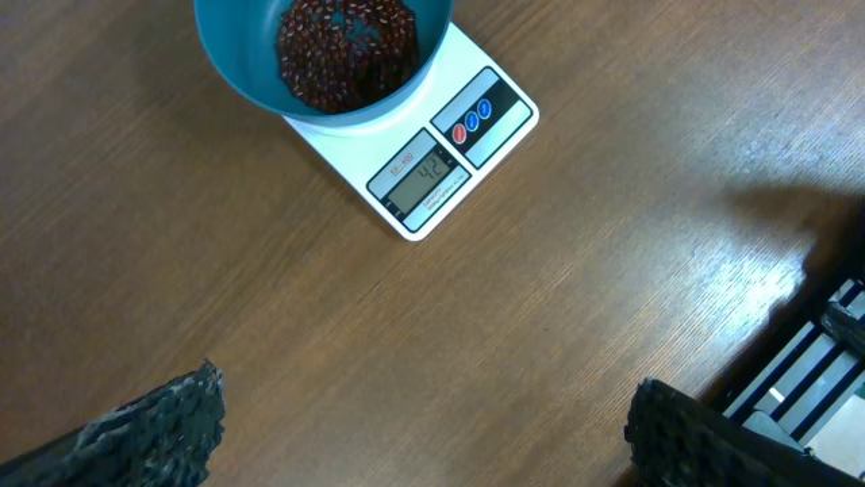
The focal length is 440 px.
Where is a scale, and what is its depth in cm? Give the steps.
Pixel: (415, 157)
Edge pixels: (350, 184), (482, 52)
Apparent span = sqrt((482 - 350)^2 + (184 - 52)^2) = 187 px
Real span: about 15.2 cm
Distance from the camera = focal length * real span / apparent span = 440 * 15.2 / 187 = 35.8 cm
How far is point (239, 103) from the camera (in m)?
0.381
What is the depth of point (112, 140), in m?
0.381
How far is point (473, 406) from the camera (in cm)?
35.4
